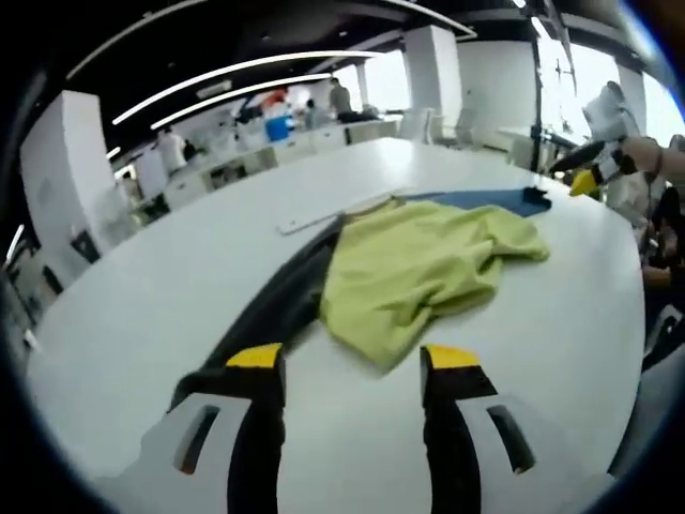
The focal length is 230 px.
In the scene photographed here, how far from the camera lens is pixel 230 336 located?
20.4cm

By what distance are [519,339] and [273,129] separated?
8.094 feet

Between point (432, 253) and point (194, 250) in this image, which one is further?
point (194, 250)

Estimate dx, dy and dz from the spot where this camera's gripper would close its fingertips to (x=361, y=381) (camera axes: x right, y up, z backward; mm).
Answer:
(11, -59, -46)

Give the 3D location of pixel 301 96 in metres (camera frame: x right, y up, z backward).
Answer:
(-1.350, 4.232, -5.049)

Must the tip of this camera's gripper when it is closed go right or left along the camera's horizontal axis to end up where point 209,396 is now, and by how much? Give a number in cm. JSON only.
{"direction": "left", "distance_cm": 4.9}

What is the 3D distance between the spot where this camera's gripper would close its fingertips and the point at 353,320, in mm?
79

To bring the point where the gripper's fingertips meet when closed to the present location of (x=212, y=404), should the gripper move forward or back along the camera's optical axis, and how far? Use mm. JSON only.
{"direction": "back", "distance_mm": 70}

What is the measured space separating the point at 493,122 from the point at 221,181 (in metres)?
5.37

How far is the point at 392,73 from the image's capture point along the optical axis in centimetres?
391.6

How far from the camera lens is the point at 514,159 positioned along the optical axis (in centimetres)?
156.5

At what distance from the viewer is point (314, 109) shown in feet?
12.01

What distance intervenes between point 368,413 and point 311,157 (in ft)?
3.07

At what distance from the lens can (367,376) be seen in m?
0.17

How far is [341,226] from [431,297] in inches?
7.41

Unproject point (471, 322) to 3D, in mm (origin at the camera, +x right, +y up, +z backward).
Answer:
(120, -70, -196)

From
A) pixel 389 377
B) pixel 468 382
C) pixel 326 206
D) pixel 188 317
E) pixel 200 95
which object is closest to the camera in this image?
pixel 468 382

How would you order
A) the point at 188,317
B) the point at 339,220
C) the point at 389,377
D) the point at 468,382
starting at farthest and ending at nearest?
the point at 339,220
the point at 188,317
the point at 389,377
the point at 468,382

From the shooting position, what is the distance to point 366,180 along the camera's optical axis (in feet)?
1.83

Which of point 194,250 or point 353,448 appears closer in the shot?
point 353,448

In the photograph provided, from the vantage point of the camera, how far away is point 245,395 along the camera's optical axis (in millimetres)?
64

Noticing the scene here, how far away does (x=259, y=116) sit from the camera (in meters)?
4.86

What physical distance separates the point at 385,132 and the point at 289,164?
2.38 metres

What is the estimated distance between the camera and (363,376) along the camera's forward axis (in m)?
0.17

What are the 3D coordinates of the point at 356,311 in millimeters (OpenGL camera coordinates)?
(6, -56, -213)

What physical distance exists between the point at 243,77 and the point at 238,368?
259.81 inches

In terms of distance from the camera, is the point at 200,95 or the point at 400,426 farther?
the point at 200,95
